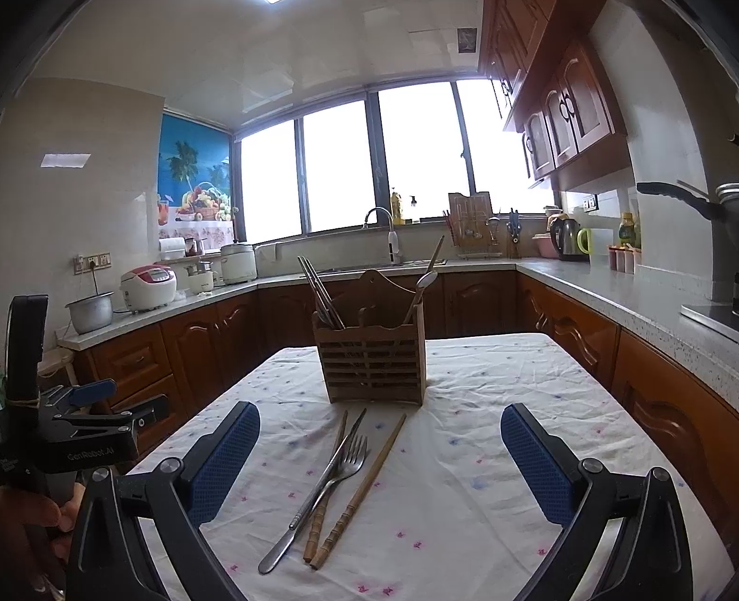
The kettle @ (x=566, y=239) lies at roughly 1216mm from the camera.
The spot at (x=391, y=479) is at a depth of 243mm.
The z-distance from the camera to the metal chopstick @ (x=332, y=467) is 263mm.
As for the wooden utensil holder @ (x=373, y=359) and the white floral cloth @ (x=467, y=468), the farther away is the wooden utensil holder.
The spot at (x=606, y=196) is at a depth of 1045mm.
